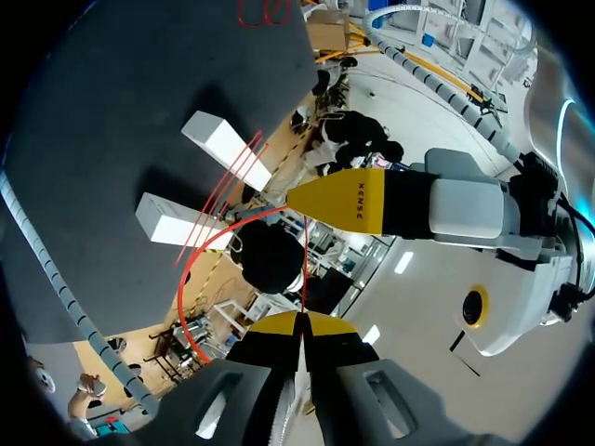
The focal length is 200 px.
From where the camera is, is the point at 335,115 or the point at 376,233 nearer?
the point at 376,233

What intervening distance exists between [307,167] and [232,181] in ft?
6.52

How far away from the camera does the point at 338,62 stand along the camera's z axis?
1.40 metres

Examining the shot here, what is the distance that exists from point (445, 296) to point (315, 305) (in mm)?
1697

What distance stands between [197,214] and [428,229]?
54.2 cm

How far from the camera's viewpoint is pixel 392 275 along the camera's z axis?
180.08 inches

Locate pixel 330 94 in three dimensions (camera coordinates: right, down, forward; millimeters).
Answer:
(362, -1742, 2116)

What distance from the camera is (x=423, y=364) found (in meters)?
1.41

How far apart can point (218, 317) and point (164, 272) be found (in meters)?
3.26

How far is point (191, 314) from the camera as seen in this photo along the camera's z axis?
226.6 centimetres

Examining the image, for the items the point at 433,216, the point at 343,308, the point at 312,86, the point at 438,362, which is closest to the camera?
the point at 433,216

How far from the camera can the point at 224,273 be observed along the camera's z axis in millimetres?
2563

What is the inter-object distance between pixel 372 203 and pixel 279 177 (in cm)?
248.9

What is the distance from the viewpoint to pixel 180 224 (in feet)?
1.19

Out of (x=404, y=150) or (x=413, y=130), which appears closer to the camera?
(x=413, y=130)

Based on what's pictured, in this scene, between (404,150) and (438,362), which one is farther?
(404,150)

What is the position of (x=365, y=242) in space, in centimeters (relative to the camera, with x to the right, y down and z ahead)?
(203.3, 46.6, 609.3)

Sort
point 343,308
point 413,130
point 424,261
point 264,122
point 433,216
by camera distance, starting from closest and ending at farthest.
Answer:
point 433,216 < point 264,122 < point 413,130 < point 424,261 < point 343,308

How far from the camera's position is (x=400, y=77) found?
1.61 meters

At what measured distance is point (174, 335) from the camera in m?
1.87

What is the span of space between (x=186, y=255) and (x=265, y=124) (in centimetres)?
50.3

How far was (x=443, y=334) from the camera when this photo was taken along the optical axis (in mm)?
1467

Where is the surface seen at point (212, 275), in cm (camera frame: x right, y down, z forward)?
(-117.0, 62.1, 229.9)
